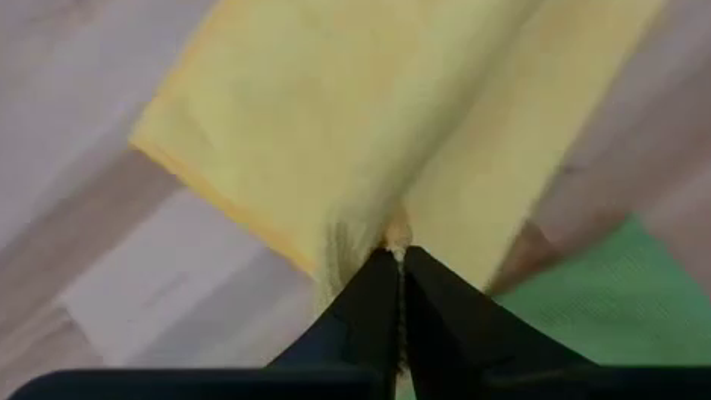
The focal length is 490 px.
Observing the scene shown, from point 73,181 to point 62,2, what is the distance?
83 millimetres

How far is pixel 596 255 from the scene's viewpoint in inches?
7.57

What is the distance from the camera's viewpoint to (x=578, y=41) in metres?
0.188

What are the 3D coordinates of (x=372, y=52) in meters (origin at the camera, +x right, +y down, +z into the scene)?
(0.007, -0.058, 0.192)

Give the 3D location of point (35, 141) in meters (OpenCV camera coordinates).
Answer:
(-0.148, -0.027, 0.224)

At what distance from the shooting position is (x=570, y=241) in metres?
0.197

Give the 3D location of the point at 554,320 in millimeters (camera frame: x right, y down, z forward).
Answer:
(78, 47, 194)

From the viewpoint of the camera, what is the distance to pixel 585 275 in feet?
0.632

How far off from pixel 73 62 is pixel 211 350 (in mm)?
145

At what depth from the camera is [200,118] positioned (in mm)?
198

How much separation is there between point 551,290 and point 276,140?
123 millimetres

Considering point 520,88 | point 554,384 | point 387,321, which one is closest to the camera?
point 554,384

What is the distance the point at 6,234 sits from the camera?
22.6 centimetres

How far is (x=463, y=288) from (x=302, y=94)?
131mm

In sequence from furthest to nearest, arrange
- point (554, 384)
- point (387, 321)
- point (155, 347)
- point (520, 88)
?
point (155, 347), point (520, 88), point (387, 321), point (554, 384)

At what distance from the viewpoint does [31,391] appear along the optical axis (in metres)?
0.036

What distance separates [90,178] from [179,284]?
0.064 meters

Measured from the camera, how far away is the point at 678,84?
0.192 meters

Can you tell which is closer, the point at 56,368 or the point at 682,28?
the point at 682,28

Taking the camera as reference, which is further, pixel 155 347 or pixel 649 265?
pixel 155 347

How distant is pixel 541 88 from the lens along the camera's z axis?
18.8cm

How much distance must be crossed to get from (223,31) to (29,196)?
4.77 inches
